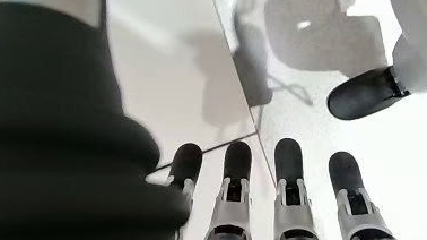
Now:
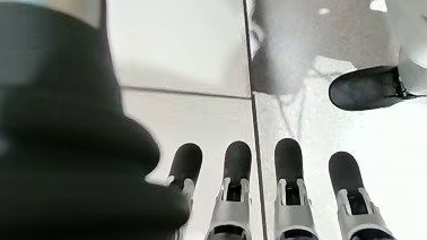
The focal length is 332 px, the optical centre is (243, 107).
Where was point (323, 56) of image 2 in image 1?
[313, 71]
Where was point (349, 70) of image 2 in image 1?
[342, 80]
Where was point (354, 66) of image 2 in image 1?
[345, 75]
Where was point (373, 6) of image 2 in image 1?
[347, 14]
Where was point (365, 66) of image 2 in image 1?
[356, 73]
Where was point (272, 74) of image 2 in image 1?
[267, 99]
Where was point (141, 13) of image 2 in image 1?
[145, 82]
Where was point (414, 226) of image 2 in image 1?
out of view
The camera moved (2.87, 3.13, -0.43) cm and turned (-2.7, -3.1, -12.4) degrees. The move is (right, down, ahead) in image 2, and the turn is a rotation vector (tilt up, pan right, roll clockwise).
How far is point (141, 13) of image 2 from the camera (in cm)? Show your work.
Match in image 1: (145, 82)
Lens distortion: small
Without the rotation = (145, 82) rotated by (2.7, 3.1, 12.4) degrees = (173, 48)
Parallax in y = 48 - 13 = 35 px
Pixels from centre = 48 - 107 = -59 px
Depth = (focal length × move down - pixels from centre × move ahead) / parallax = (332 × 3.13 - (-59) × (-0.43)) / 35 = (1039.16 - 25.37) / 35 = 1013.79 / 35 = 29.0 cm
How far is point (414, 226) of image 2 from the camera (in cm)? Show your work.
Match in image 1: out of view, so can't triangulate
Depth by eye ≈ 55.3 cm
